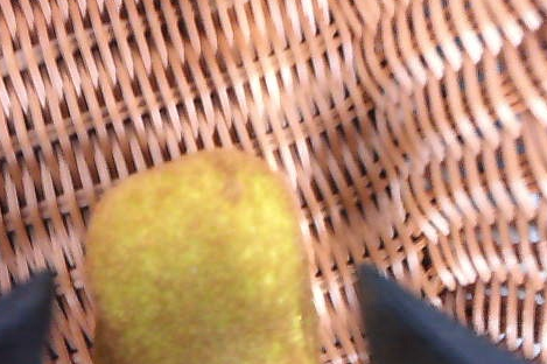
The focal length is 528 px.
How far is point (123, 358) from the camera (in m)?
0.109
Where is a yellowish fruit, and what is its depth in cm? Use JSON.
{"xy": [201, 298], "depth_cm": 10.7}
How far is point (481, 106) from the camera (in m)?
0.132
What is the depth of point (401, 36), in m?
0.146
